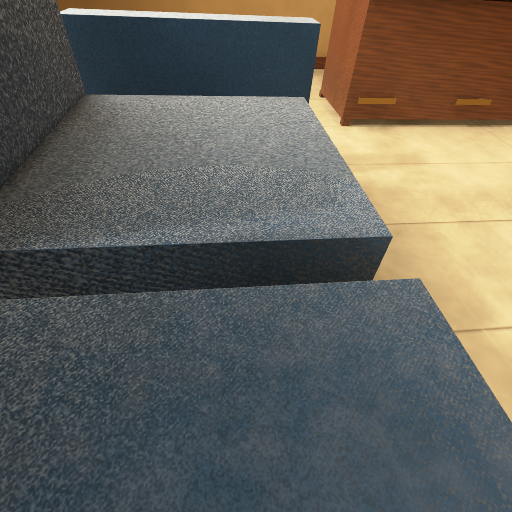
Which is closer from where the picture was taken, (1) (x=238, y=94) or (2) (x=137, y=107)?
(2) (x=137, y=107)

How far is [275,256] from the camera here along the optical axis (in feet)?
2.036

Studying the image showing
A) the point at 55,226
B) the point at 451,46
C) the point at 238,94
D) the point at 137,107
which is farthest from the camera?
the point at 451,46

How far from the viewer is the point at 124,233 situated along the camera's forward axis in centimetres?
58.7

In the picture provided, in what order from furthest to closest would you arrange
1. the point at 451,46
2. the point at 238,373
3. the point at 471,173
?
the point at 451,46 → the point at 471,173 → the point at 238,373

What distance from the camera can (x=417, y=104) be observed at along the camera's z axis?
2307 millimetres

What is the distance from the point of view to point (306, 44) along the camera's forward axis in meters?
1.317

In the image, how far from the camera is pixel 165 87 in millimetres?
1377

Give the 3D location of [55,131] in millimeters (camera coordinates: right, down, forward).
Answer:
(-583, -362, 893)

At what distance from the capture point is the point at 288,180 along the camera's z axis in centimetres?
75.2

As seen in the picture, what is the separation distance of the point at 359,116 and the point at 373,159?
55.3cm

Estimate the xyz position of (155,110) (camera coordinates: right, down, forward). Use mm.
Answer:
(-341, -494, 1042)

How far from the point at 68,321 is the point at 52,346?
0.132 ft

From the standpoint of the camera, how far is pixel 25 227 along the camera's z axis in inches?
23.13

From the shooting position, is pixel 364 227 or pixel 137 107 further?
pixel 137 107

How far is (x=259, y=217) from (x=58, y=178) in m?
0.484

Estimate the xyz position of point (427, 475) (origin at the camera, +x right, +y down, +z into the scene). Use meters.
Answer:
(0.184, 0.236, 0.329)

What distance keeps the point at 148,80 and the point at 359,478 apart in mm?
1552

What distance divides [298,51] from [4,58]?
1.079m

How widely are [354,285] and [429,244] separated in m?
1.090

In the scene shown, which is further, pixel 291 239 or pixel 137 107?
pixel 137 107

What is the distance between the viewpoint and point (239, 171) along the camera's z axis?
773mm

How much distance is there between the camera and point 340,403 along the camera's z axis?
1.244ft
